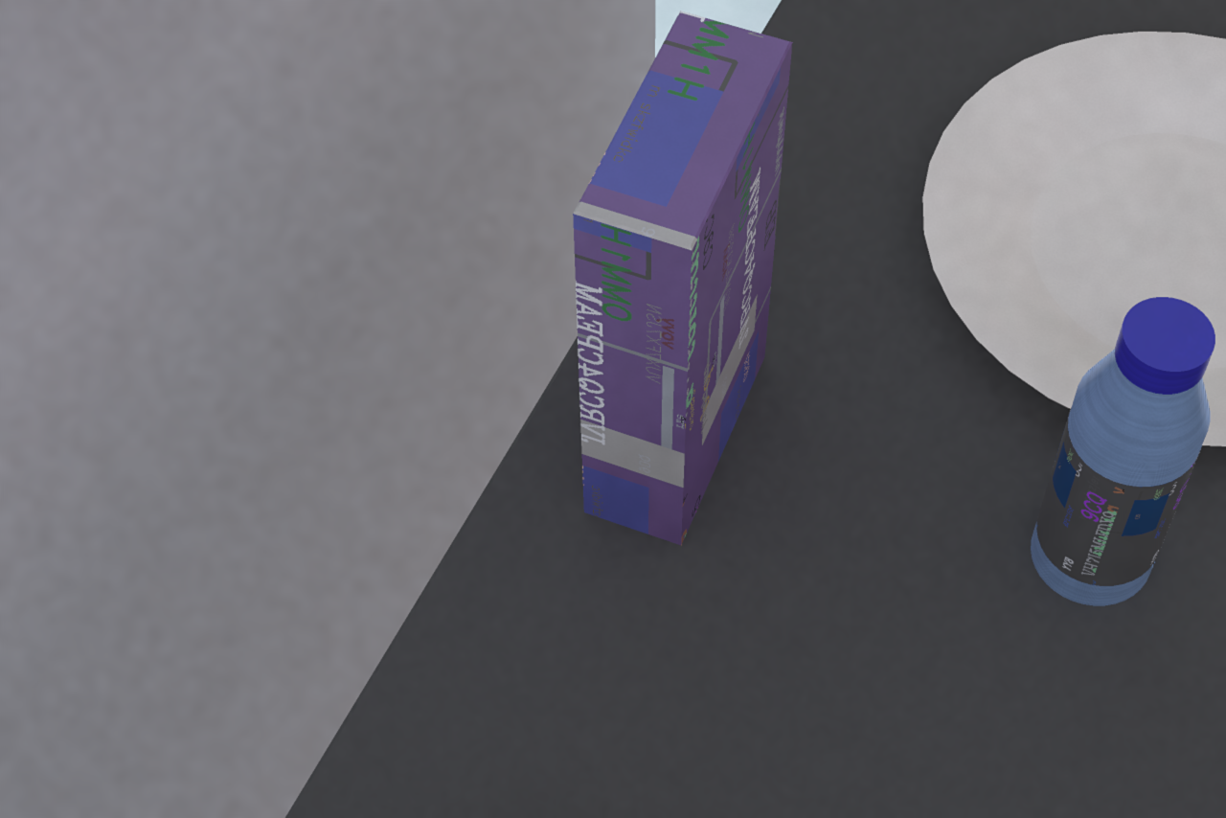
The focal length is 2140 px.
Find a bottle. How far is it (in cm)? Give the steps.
Location: (1125, 455)
Edge pixels: (1064, 430), (1191, 470)
Size in the image = √((1191 − 1064)² + (470 − 430)²) = 133 px
True size ≈ 4.4 cm
Depth = focal length × true size ÷ size in the image = 2140 × 4.4 ÷ 133 = 70.8 cm
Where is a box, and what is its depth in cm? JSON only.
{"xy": [678, 272], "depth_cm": 67.3}
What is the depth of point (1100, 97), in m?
0.922
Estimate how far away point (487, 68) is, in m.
1.305
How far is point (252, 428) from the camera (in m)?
1.178
